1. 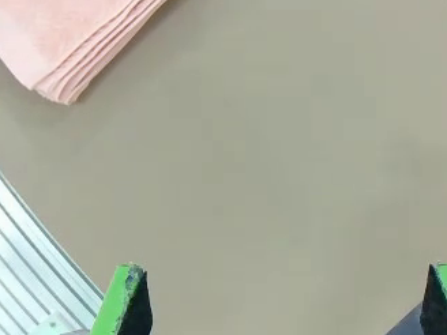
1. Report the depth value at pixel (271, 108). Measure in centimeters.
59.8
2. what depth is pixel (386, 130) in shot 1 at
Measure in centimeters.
60.3
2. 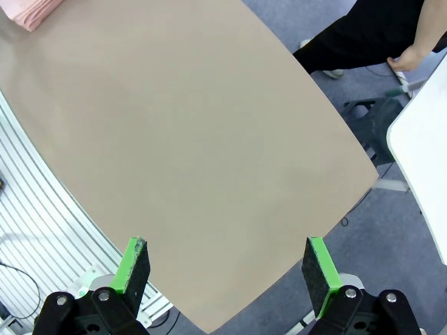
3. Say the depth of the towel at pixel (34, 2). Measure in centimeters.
47.4
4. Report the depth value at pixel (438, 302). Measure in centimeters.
173.9
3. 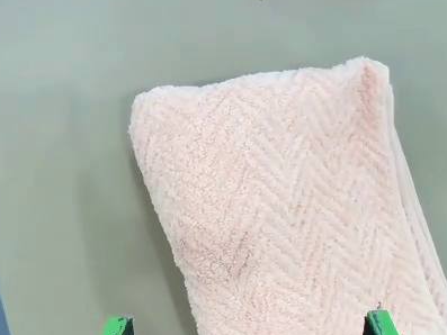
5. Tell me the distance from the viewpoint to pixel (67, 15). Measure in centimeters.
30.7
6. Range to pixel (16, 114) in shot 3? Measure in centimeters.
27.3
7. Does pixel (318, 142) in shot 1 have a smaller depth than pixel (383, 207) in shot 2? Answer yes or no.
yes
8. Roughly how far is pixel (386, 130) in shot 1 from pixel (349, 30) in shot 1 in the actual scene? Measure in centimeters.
13.6
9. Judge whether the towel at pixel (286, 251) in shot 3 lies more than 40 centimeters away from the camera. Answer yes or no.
no
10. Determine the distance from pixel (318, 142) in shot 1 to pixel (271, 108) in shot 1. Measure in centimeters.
7.1
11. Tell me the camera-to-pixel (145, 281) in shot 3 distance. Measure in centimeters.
26.8
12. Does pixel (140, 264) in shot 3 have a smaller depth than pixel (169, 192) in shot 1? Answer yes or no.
yes
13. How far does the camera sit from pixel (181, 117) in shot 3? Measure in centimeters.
27.5
